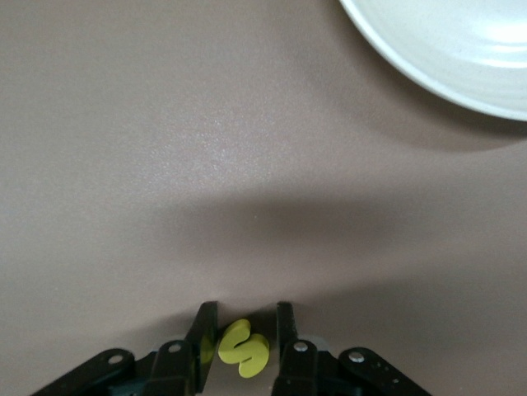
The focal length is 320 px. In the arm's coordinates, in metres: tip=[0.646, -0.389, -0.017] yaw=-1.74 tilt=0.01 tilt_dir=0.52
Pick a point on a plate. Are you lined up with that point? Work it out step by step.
Plate: pixel (462, 49)
Spot straight below the gripper: (246, 322)
Offset right in the picture ≈ 0.104 m
Offset up in the picture ≈ 0.131 m
Picture right, in the arm's axes = (cos(yaw), sin(yaw)) = (cos(-1.74), sin(-1.74)) = (-0.168, -0.986)
Picture up, in the arm's axes = (-sin(yaw), cos(yaw)) = (0.986, -0.168)
Move = offset right × picture right + offset up × picture up = 0.104 × (-0.168, -0.986) + 0.131 × (0.986, -0.168) = (0.112, -0.125) m
Goal = tip + move = (0.646, -0.389) + (0.112, -0.125) = (0.758, -0.514) m
Length of the move = √(0.112² + (-0.125)²) = 0.168 m
Lined up (within 0.02 m)? 0.168 ≥ 0.02, so no
